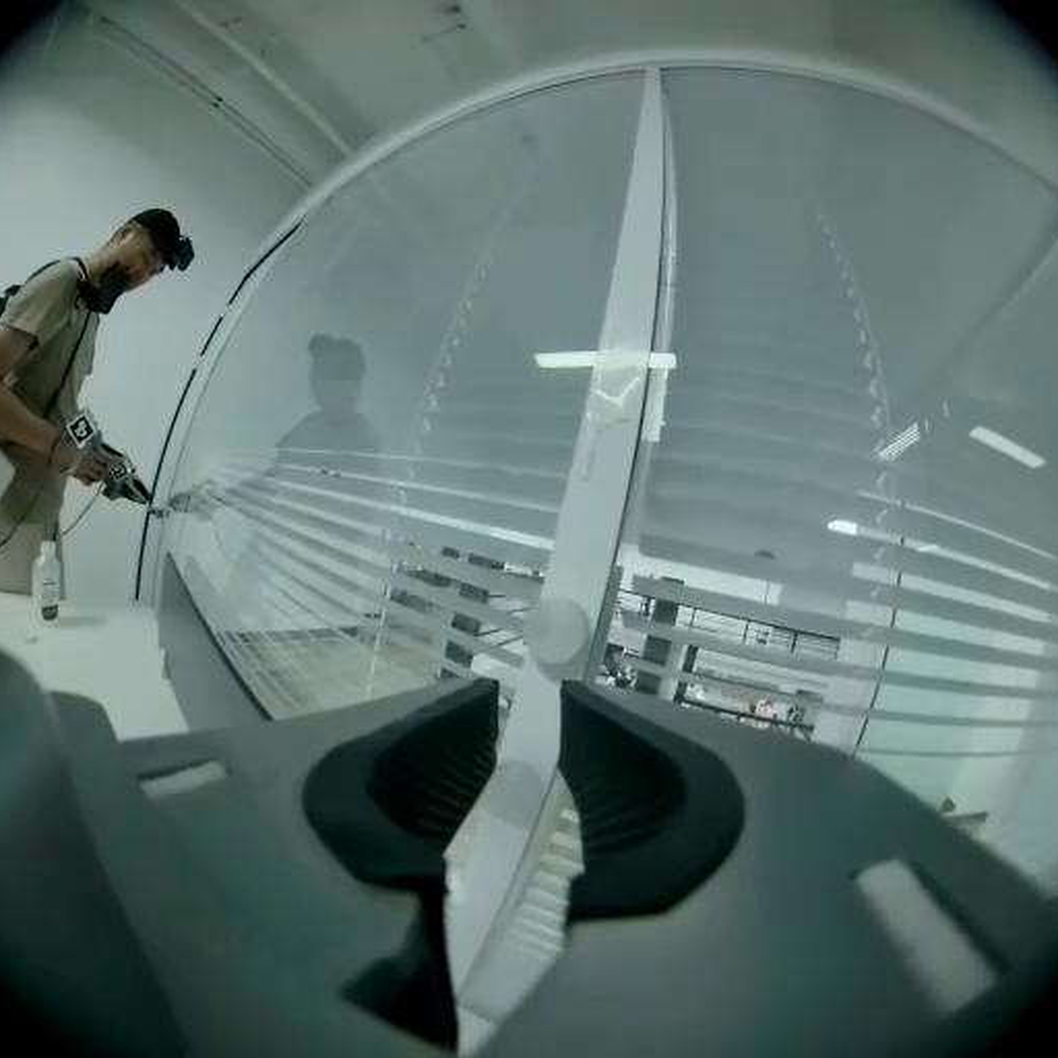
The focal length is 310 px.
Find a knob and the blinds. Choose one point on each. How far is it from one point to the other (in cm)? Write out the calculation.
Knob: at (554, 629), depth ≈ 14.8 cm
Blinds: at (379, 540), depth ≈ 25.3 cm
Offset in the image plane ≈ 14.5 cm
Depth offset = 25.3 − 14.8 = 10.5 cm
Straight-line distance = √(offset in the image plane² + depth offset²) = √(14.5² + 10.5²) = 17.9 cm
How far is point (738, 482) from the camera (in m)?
0.159
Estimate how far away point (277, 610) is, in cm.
30.0
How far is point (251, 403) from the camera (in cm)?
44.9
